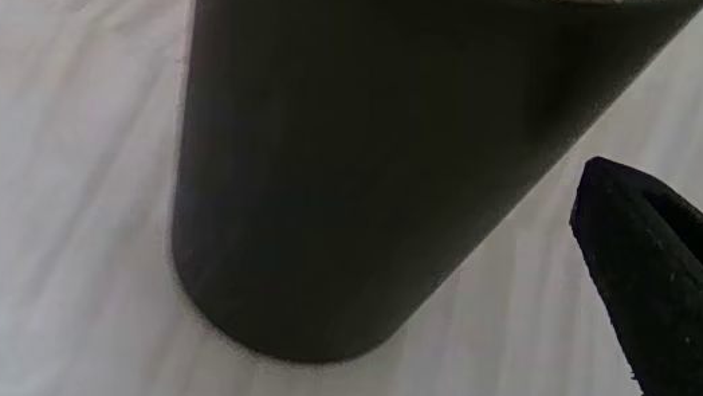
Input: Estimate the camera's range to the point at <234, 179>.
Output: It's about 15.8 centimetres away.
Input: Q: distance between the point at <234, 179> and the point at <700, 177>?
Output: Straight line: 18.1 centimetres.
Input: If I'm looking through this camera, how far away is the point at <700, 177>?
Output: Somewhere near 28.8 centimetres.
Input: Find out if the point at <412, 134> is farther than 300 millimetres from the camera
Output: No
